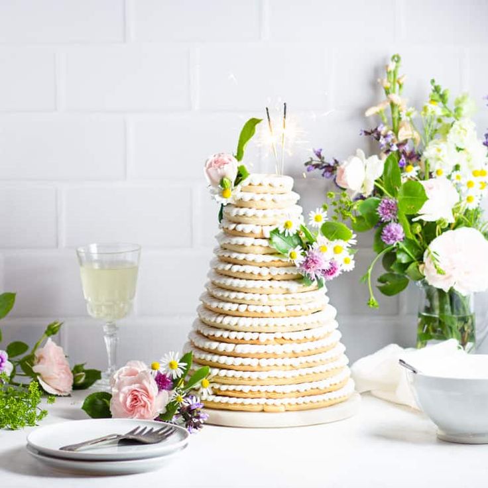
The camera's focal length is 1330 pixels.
<question>Estimate the camera's range to the point at (290, 298).</question>
<answer>About 1.63 metres.</answer>
<question>From the camera, how far is the tiered ring cake?</question>
<answer>About 1.62 metres.</answer>
<question>Is it the case that the silver fork located at (130, 435) lies farther from the camera than the white linen napkin? True or false?</question>
<answer>False.</answer>
<question>The wine glass — depth?</question>
<answer>About 1.80 metres.</answer>
<question>distance from camera to the stacked white plate located at (105, 451)?</question>
<answer>About 1.47 metres.</answer>
<question>In this image, which is closer: the point at (73, 313) or the flower bouquet located at (154, 392)?</question>
<answer>The flower bouquet located at (154, 392).</answer>
<question>Please estimate how far the flower bouquet located at (154, 392) lies from the white linen napkin located at (393, 374).</question>
<answer>About 0.35 metres.</answer>
<question>distance from camera to the point at (86, 142)?</question>
<answer>About 1.95 metres.</answer>
